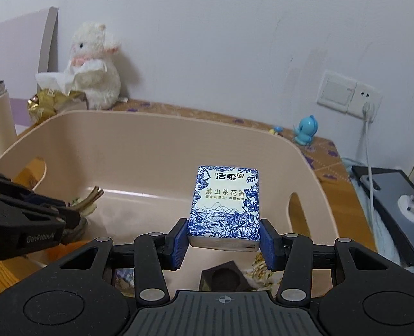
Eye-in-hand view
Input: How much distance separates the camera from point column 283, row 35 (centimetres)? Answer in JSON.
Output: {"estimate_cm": 47.3}
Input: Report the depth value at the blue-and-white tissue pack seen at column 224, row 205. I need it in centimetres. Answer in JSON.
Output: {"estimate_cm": 14.4}
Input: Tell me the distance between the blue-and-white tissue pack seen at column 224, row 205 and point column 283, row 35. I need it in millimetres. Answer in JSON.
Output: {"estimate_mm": 493}
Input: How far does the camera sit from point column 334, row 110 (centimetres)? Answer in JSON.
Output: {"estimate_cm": 54.0}
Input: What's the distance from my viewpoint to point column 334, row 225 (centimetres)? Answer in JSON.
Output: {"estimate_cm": 15.3}
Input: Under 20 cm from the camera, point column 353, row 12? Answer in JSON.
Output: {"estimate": false}
